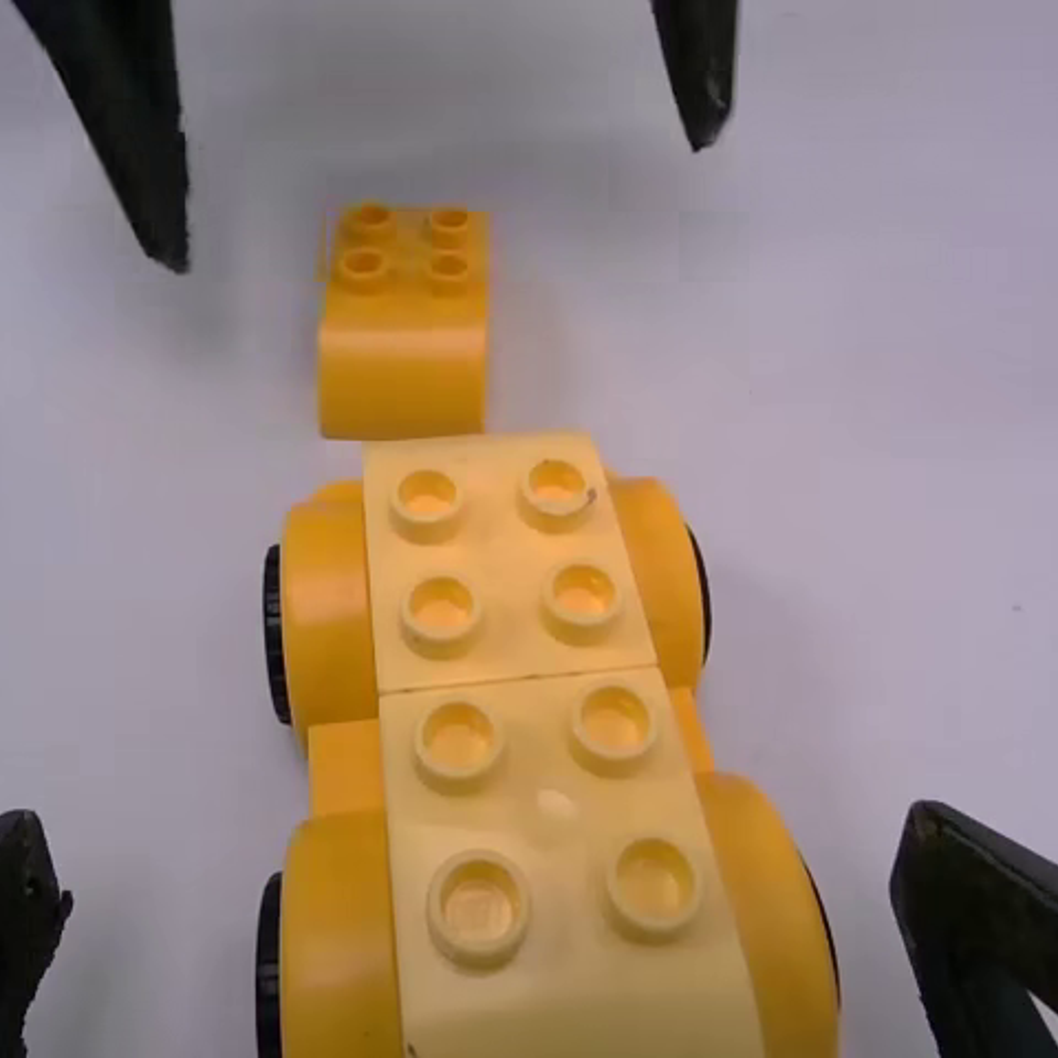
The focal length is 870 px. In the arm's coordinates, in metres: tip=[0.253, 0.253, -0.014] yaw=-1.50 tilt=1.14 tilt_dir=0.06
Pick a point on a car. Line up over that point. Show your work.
Car: at (523, 752)
Spot straight below the gripper: (476, 856)
Gap right in the image ~ 0.004 m
Gap up in the image ~ 0.007 m
Image right, in the arm's axes = (cos(yaw), sin(yaw)) = (cos(-1.50), sin(-1.50)) = (0.071, -0.997)
Image up, in the arm's axes = (-sin(yaw), cos(yaw)) = (0.997, 0.071)
Move = gap right * image right + gap up * image up = 0.004 * (0.071, -0.997) + 0.007 * (0.997, 0.071) = (0.007, -0.003) m
Goal = tip + move = (0.253, 0.253) + (0.007, -0.003) = (0.260, 0.250) m
Distance to move = sqrt(0.007**2 + (-0.003)**2) = 0.008 m
Lined up before moving (within 0.02 m)? 0.008 < 0.02, so yes
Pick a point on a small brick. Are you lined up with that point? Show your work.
Small brick: at (404, 331)
Spot straight below the gripper: (476, 856)
Gap right in the image ~ -0.013 m
Gap up in the image ~ 0.097 m
Image right, in the arm's axes = (cos(yaw), sin(yaw)) = (cos(-1.50), sin(-1.50)) = (0.071, -0.997)
Image up, in the arm's axes = (-sin(yaw), cos(yaw)) = (0.997, 0.071)
Move = gap right * image right + gap up * image up = -0.013 * (0.071, -0.997) + 0.097 * (0.997, 0.071) = (0.096, 0.020) m
Goal = tip + move = (0.253, 0.253) + (0.096, 0.020) = (0.349, 0.273) m
Distance to move = sqrt(0.096**2 + 0.020**2) = 0.098 m
Lined up (within 0.02 m)? 0.098 >= 0.02, so no
